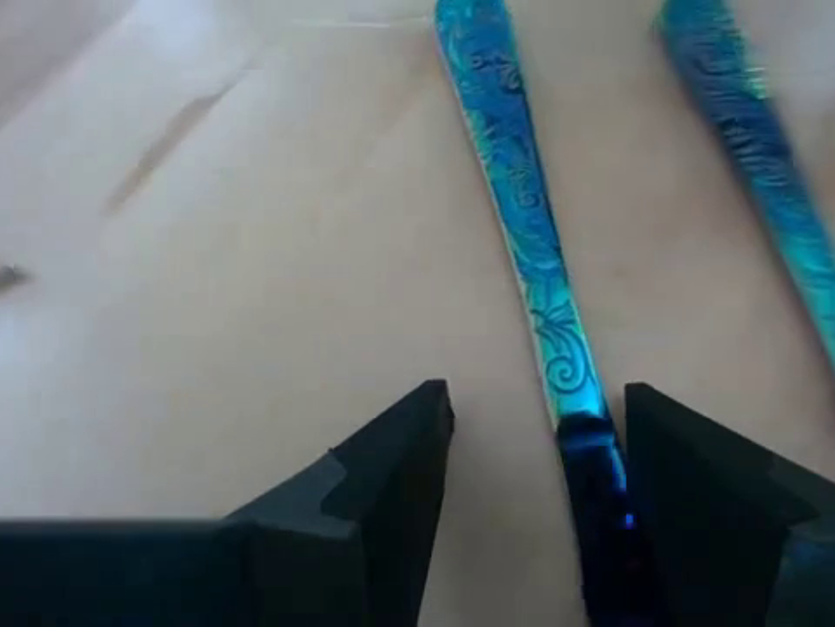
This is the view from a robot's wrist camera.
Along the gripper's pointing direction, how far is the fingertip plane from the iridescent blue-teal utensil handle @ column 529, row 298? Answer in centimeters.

0.8 centimeters

